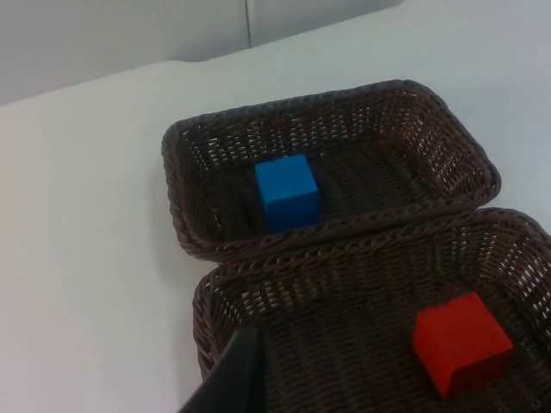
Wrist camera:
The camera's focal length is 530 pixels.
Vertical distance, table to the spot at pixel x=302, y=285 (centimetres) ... 3.3
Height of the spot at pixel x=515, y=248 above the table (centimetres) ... 4.2
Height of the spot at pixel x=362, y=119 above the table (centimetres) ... 3.8
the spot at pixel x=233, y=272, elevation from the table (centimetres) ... 5.7
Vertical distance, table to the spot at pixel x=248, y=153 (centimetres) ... 2.5
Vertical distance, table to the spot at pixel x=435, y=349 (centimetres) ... 4.9
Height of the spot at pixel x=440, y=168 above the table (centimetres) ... 2.9
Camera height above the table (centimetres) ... 39.5
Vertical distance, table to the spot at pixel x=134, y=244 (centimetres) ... 0.0
